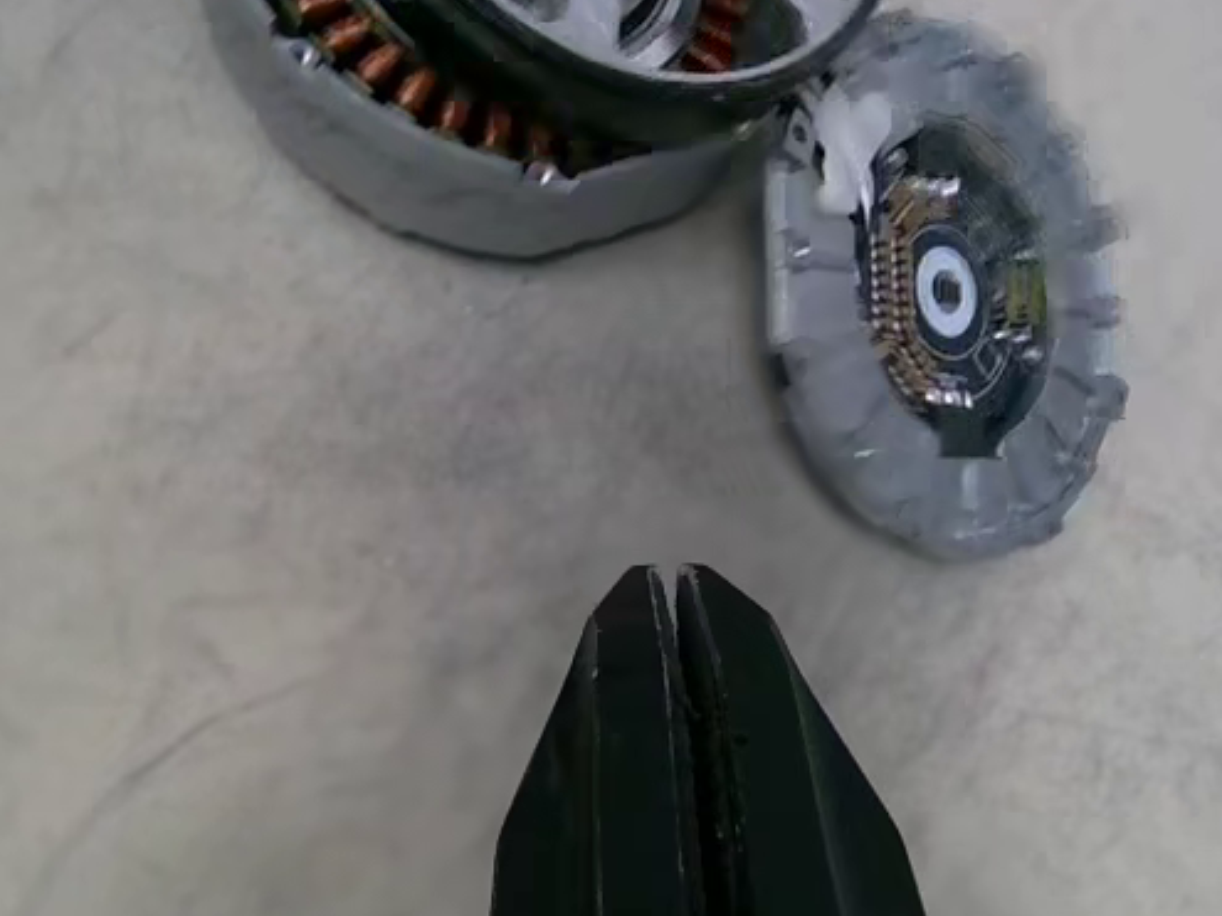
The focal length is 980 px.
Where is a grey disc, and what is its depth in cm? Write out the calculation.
Location: (944, 302)
Opposite edges: (921, 21), (962, 556)
Apparent size = sqrt((962 - 921)^2 + (556 - 21)^2) = 537 px
Real size ≈ 8.5 cm
Distance = focal length * real size / apparent size = 980 * 8.5 / 537 = 15.5 cm
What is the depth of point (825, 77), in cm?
14.1
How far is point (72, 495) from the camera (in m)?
0.11
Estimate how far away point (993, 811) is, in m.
0.15
